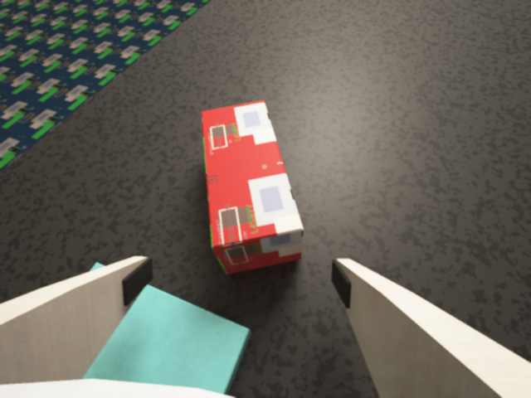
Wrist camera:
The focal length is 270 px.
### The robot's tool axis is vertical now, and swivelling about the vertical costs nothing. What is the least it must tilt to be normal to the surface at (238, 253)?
around 90°

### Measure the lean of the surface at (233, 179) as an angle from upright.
around 90°

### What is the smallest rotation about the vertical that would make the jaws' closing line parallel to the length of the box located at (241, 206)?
around 79°

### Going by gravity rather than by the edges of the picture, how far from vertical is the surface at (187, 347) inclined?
around 90°

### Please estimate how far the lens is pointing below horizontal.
around 55°

